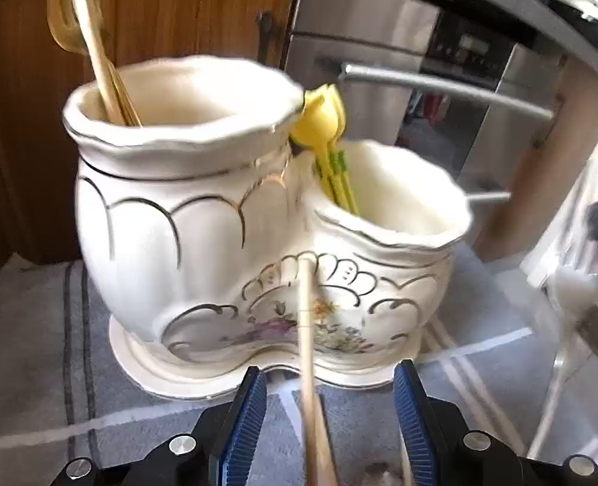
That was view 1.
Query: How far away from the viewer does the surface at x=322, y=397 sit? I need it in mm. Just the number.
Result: 198
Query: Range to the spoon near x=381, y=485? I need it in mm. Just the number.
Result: 157
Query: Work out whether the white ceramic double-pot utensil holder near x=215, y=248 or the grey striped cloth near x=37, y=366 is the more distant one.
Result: grey striped cloth
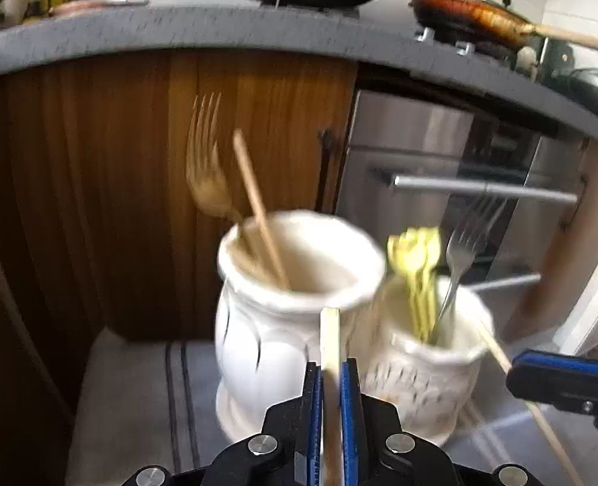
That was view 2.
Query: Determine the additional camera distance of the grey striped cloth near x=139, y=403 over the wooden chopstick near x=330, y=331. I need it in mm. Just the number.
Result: 121
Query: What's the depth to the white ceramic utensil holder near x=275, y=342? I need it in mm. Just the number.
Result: 165
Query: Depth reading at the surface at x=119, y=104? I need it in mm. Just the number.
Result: 337
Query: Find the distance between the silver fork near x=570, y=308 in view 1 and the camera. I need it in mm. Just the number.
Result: 107
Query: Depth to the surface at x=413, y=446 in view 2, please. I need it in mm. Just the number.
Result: 70
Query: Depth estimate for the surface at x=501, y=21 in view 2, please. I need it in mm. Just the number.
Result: 593
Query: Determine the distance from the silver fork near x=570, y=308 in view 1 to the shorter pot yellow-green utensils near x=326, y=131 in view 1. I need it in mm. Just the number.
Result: 126
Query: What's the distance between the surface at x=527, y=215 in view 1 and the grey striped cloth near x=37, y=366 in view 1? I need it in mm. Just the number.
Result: 1130
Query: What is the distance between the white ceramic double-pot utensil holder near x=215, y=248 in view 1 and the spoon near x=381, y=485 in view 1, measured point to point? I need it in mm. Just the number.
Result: 149
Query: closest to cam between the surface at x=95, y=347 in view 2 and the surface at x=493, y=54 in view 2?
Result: surface at x=95, y=347 in view 2
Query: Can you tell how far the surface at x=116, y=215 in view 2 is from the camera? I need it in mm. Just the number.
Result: 398
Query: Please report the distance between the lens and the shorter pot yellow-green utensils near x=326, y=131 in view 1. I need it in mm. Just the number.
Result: 159
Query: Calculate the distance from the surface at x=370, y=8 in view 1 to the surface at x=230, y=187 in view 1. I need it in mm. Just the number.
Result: 387
